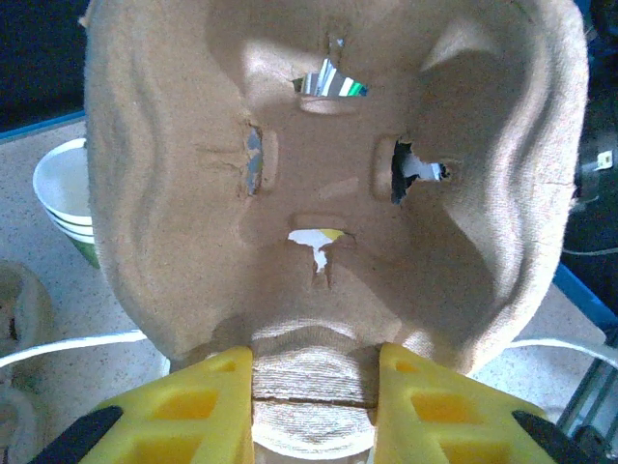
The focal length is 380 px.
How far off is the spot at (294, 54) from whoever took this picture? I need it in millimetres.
About 108mm
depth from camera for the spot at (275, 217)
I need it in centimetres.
About 12.3cm
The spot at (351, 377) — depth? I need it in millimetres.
About 87mm
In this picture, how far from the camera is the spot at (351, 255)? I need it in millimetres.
About 115mm
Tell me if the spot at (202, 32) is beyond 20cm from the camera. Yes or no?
No
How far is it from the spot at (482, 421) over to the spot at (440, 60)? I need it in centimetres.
About 8.5cm
